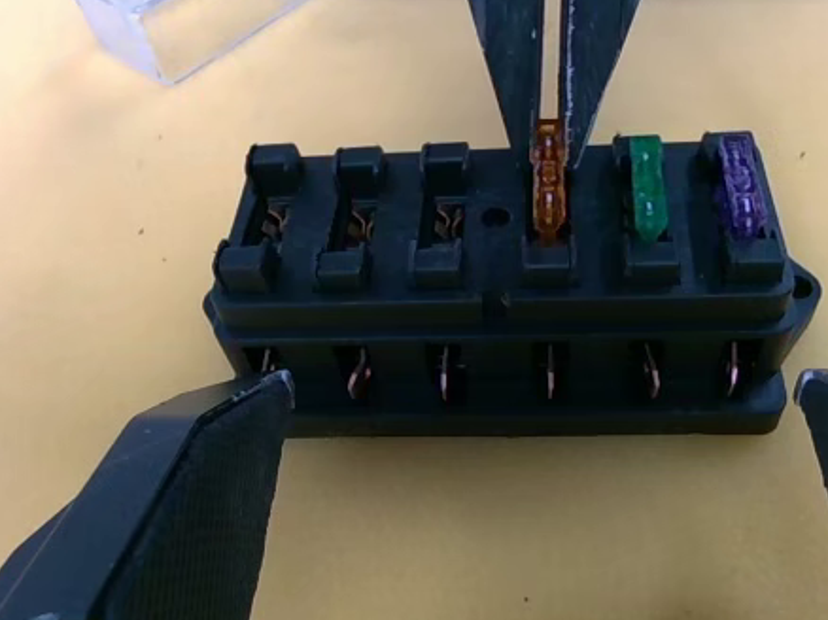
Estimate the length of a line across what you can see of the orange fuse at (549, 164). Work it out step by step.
True size ≈ 1.8 cm
Edge pixels: (549, 120), (549, 241)
Apparent size = 241 - 120 = 121 px
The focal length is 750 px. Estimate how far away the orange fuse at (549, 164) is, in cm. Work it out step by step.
Depth = focal length * true size / apparent size = 750 * 1.8 / 121 = 11.2 cm
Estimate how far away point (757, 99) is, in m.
0.17
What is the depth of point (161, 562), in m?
0.07
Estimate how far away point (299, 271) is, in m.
0.12
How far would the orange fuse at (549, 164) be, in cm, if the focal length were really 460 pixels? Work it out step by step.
Depth = focal length * true size / apparent size = 460 * 1.8 / 121 = 6.8 cm
